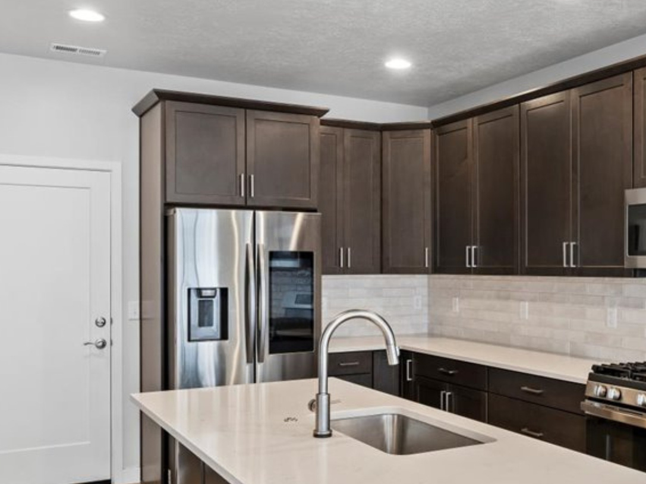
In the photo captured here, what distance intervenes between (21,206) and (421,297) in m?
2.87

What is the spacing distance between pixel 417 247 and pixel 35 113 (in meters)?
2.60

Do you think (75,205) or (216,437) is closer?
(216,437)

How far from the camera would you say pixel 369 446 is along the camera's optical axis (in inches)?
88.6

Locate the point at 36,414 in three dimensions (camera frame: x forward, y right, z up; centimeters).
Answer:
(487, -173, -107)

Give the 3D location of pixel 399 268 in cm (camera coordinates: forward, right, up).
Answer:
(543, 56, -19)

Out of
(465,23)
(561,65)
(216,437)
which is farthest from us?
(561,65)

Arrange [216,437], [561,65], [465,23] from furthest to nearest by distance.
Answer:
[561,65] > [465,23] > [216,437]

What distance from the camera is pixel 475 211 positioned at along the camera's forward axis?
489 centimetres

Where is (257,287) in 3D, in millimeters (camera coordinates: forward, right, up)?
(4655, -381, -281)

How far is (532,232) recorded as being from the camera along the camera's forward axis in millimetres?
4320

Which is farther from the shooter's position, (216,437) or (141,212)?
(141,212)

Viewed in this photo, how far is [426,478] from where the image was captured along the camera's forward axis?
1.85 metres

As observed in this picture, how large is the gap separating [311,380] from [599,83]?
6.97 feet

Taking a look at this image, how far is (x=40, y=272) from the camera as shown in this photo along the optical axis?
194 inches

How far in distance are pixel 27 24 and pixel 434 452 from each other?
3256 mm

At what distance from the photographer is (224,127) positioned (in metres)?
4.75

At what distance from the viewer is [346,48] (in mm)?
4458

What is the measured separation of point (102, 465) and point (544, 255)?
3.11 m

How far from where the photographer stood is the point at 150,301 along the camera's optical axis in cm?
483

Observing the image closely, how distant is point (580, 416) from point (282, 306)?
2.00 metres

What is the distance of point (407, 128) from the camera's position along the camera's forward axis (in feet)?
17.9
